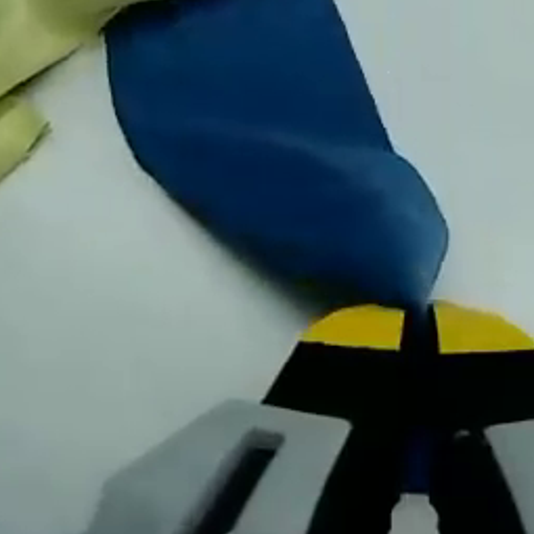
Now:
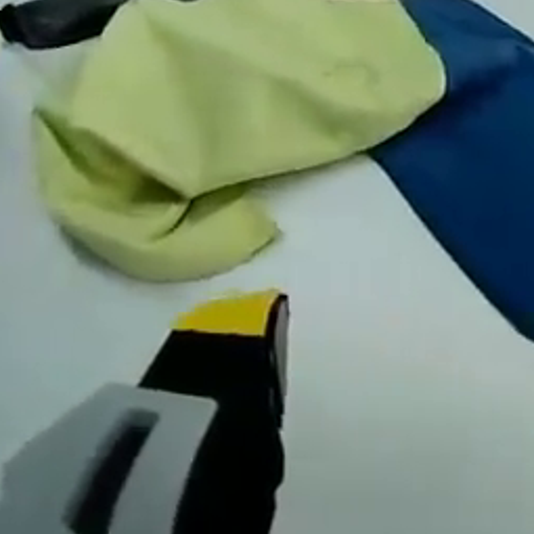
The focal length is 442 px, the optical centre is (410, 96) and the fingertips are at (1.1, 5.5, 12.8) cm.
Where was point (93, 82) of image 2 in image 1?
out of view
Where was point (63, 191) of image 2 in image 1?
out of view
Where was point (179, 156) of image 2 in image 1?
out of view
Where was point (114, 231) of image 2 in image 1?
out of view
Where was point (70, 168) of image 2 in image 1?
out of view
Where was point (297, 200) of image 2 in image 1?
[62, 92]
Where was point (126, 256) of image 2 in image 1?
out of view
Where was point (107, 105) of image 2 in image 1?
out of view
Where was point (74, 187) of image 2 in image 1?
out of view
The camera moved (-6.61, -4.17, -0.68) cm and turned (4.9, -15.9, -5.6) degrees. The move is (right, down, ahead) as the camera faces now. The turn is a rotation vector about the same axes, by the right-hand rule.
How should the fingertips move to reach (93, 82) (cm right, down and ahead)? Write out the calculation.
Match in image 1: out of view, so can't triangulate
Estimated depth ≈ 20.3 cm
Right of the camera ≈ -18.0 cm
Down from the camera ≈ -0.8 cm
From the fingertips = (right, down, depth) - fingertips = (-18.0, -0.8, 20.3) - (1.1, 5.5, 12.8) = (-19.1, -6.3, 7.5) cm
Would closing now pinch that exact spot? no
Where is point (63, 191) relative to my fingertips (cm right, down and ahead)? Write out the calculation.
Match in image 1: out of view, so can't triangulate
Estimated depth ≈ 17.8 cm
Right of the camera ≈ -18.5 cm
Down from the camera ≈ 5.0 cm
From the fingertips = (right, down, depth) - fingertips = (-18.5, 5.0, 17.8) - (1.1, 5.5, 12.8) = (-19.6, -0.5, 5.0) cm
Would closing now pinch that exact spot? no
